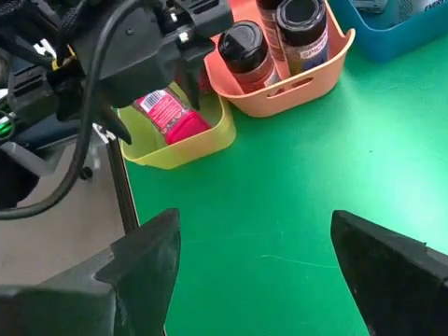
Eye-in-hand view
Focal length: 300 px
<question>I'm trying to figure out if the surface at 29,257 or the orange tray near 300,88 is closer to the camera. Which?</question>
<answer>The orange tray near 300,88.</answer>
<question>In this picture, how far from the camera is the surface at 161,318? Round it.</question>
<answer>0.09 metres.</answer>
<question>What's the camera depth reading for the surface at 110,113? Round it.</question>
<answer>0.27 metres.</answer>
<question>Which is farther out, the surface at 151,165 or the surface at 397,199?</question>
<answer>The surface at 151,165.</answer>
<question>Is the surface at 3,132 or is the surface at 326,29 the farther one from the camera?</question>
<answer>The surface at 3,132.</answer>
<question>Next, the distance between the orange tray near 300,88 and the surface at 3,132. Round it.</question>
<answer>0.50 metres.</answer>
